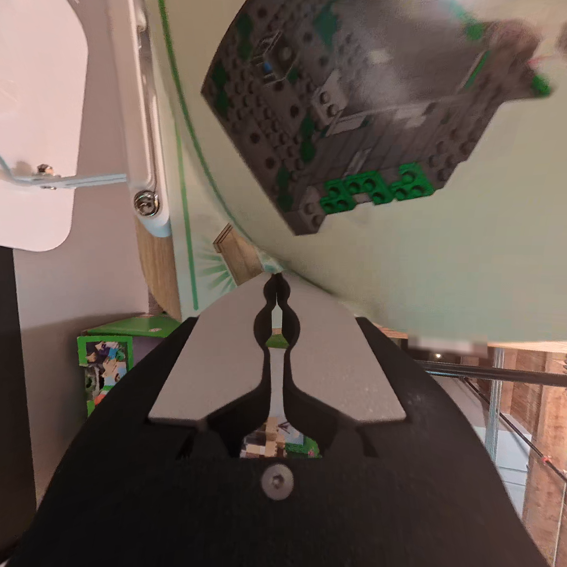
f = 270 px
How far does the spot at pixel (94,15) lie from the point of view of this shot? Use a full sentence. From the lens, the spot at pixel (94,15) is about 0.275 m away.
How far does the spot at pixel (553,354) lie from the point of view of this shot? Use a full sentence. From the lens, the spot at pixel (553,354) is about 3.287 m away.
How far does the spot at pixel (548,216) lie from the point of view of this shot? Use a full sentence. From the lens, the spot at pixel (548,216) is about 0.087 m away.
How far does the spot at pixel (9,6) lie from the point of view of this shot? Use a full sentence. From the lens, the spot at pixel (9,6) is about 0.203 m away.
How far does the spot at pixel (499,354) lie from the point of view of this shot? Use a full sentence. From the lens, the spot at pixel (499,354) is about 3.843 m away.
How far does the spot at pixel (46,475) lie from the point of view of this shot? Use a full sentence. From the lens, the spot at pixel (46,475) is about 0.239 m away.
